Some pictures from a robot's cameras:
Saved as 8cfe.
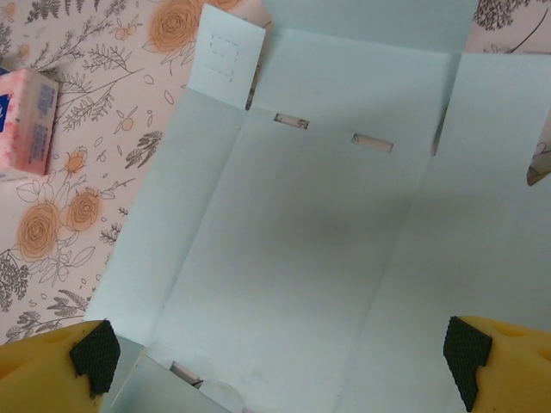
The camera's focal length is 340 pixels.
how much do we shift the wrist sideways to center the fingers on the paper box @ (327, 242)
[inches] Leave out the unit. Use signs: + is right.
+1

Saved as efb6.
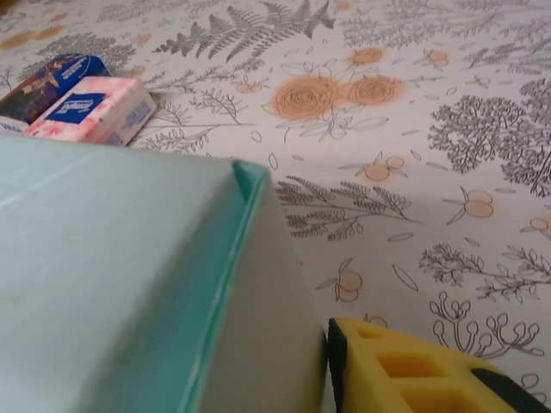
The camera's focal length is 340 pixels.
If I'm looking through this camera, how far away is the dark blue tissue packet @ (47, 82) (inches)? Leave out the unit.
9

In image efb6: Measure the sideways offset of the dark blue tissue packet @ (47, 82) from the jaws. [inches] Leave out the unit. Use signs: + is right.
-6

